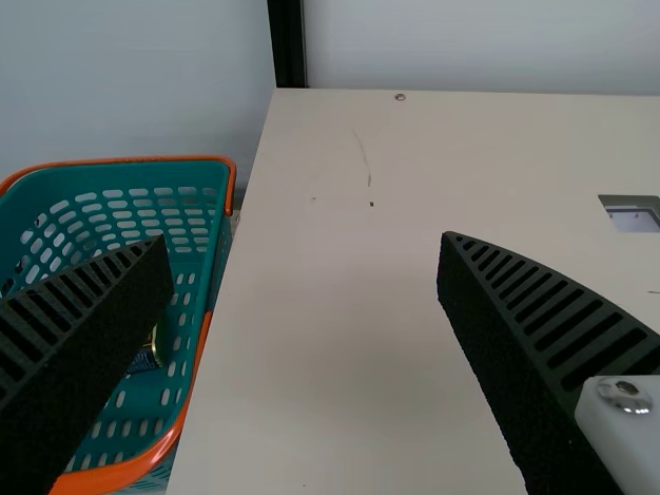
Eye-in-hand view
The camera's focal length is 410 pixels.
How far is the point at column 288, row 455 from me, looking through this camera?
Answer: Somewhere near 26.4 centimeters.
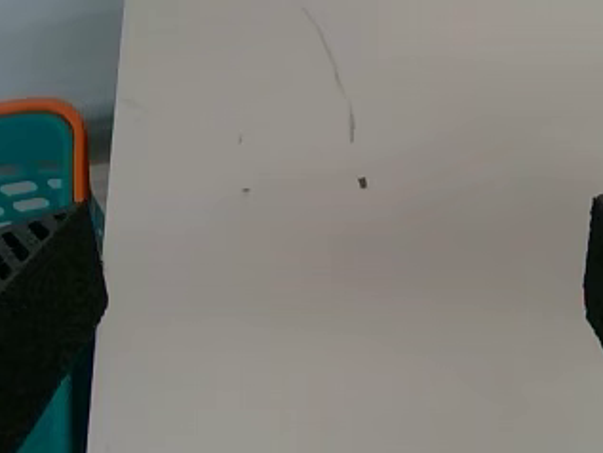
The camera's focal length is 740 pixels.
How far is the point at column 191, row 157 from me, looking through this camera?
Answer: Somewhere near 38.9 centimeters.
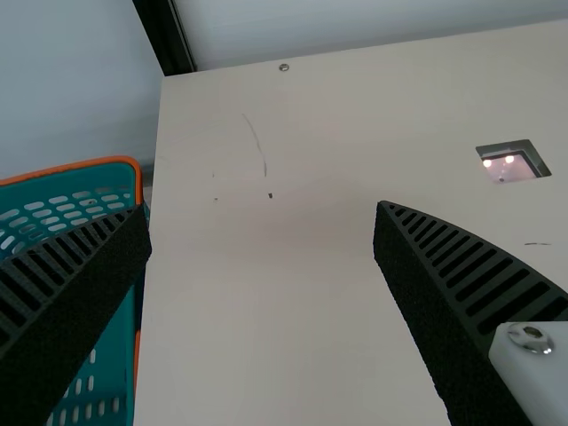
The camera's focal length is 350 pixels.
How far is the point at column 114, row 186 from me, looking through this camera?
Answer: Somewhere near 49.3 centimeters.
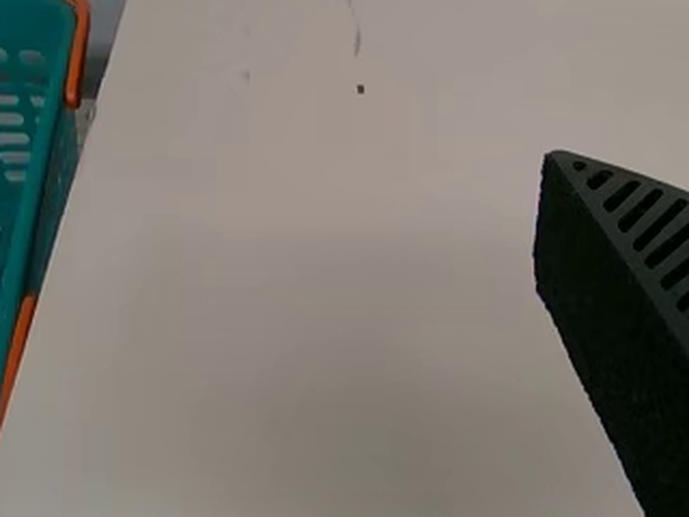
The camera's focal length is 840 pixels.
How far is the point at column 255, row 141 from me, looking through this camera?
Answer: Somewhere near 38.8 centimeters.
